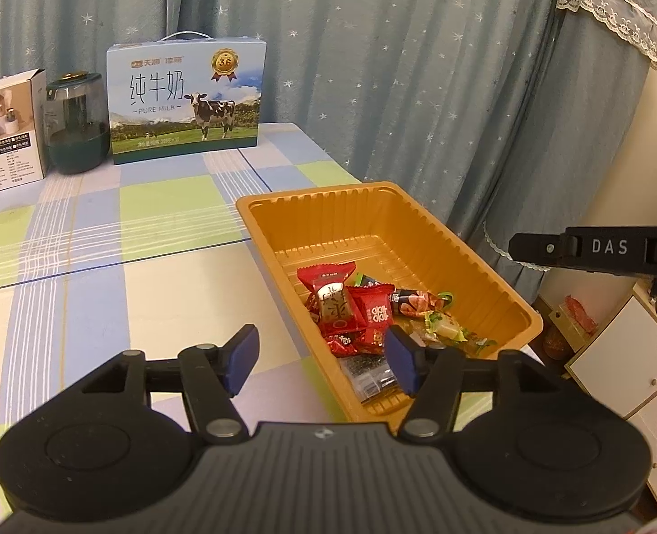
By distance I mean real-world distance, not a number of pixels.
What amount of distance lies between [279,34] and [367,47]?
242mm

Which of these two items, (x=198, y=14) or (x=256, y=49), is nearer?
(x=256, y=49)

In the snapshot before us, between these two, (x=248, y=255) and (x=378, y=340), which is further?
(x=248, y=255)

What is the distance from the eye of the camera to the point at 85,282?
0.294m

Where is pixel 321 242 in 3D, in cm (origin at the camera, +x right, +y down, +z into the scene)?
(-0.9, -3.0, 41.2)

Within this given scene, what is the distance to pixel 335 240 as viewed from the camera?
42.1 centimetres

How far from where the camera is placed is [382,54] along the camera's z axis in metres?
0.822

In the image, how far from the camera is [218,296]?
1.067 feet

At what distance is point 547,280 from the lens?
4.493 ft

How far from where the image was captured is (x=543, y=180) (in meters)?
0.990

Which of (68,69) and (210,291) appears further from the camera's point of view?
(68,69)

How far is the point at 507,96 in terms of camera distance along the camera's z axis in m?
1.046

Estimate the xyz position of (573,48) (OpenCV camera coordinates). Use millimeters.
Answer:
(813, -698, 700)

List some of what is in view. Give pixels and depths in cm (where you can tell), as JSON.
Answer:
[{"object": "white cabinet", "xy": [626, 361]}, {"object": "orange plastic tray", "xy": [315, 194], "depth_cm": 38.0}, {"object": "blue milk carton box", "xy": [188, 104], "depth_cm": 48.4}, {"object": "small white box", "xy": [9, 135]}, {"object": "dark green jar", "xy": [77, 131], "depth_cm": 39.9}, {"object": "yellow-green packet", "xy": [445, 330], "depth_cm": 30.9}]

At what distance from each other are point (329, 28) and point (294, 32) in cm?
9.9

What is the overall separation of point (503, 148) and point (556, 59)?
0.453 metres

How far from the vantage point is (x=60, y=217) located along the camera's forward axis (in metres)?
0.356

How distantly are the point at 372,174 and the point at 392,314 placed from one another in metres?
0.926
